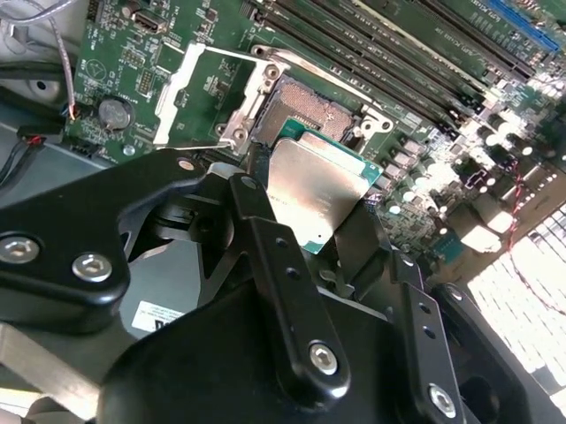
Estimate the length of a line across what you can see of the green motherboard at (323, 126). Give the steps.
True size ≈ 31.8 cm
Edge pixels: (66, 126), (538, 126)
Apparent size = 538 − 66 = 472 px
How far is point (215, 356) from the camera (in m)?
0.060
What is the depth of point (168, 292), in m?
0.200
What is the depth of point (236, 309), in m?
0.071
